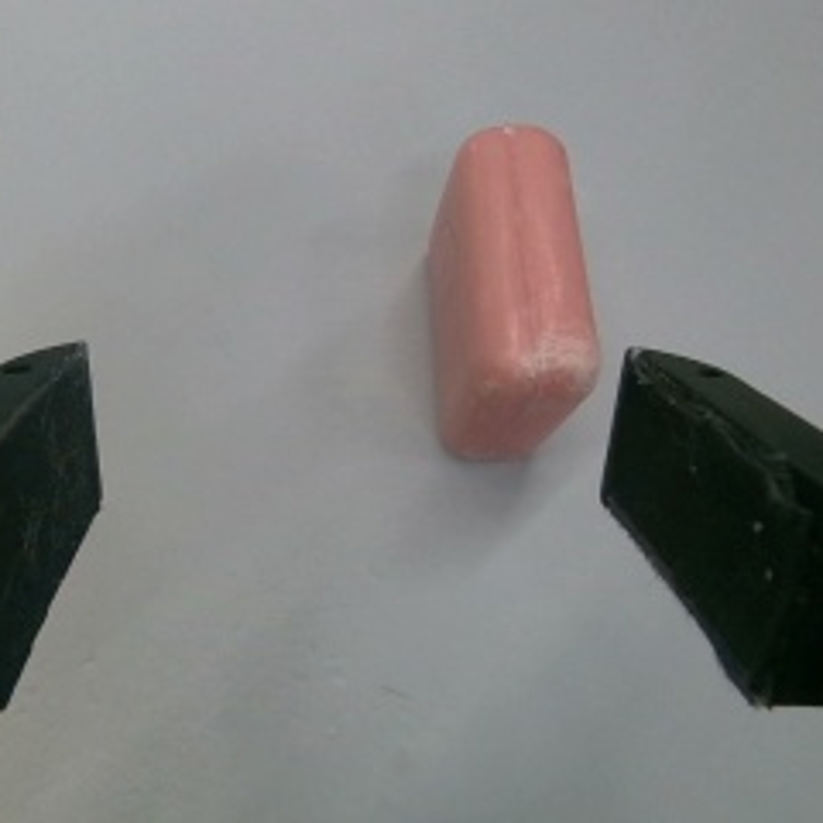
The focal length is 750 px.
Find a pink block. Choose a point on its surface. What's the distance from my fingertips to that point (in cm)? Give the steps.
Where the fingertips would meet: at (338, 379), depth: about 10.8 cm
Pink block: at (509, 293), depth: about 17.2 cm
Forward = object depth - fingertip depth = 17.2 - 10.8 = 6.4 cm
Right of the fingertips: about 4.2 cm
Down from the fingertips: about -2.3 cm
Distance = sqrt(forward^2 + right^2 + down^2) = sqrt(6.4^2 + 4.2^2 + (-2.3)^2) = 8.0 cm
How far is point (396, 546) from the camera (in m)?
0.202
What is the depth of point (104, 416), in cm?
21.5
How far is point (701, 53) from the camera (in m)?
0.275
